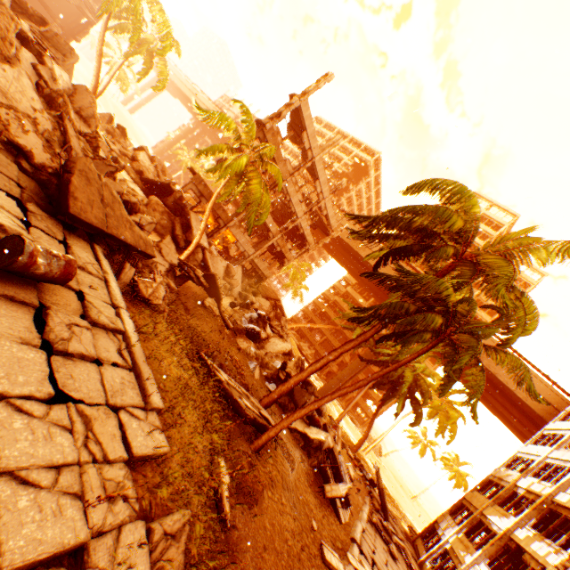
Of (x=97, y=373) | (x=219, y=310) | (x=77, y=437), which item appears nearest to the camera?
(x=77, y=437)

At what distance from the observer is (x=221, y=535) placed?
582cm

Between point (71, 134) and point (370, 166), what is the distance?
6852 cm

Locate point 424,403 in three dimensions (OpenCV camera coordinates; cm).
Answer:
(1266, 1080, 2589)

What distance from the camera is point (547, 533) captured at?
13898 mm

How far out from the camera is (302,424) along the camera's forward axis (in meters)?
14.6

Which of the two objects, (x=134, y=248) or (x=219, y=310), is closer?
(x=134, y=248)

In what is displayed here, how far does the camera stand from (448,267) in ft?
34.9

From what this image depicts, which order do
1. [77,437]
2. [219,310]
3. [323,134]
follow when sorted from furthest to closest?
[323,134]
[219,310]
[77,437]

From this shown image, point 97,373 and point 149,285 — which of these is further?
point 149,285

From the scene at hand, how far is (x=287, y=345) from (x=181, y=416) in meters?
14.7

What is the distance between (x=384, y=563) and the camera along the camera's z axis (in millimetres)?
13422

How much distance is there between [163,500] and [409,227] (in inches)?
417

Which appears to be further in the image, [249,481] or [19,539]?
[249,481]

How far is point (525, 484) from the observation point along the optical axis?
18641 mm

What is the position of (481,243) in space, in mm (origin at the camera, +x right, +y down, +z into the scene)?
(36585, -7715, 53094)

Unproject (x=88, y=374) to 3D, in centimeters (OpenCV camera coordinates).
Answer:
(-307, 140, 445)

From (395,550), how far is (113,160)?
27.7 m

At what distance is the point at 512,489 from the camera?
64.2 ft

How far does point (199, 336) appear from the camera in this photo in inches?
483

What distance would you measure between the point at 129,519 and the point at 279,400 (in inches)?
475

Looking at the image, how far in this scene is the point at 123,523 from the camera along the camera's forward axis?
339 centimetres

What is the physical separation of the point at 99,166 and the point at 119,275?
16.9ft
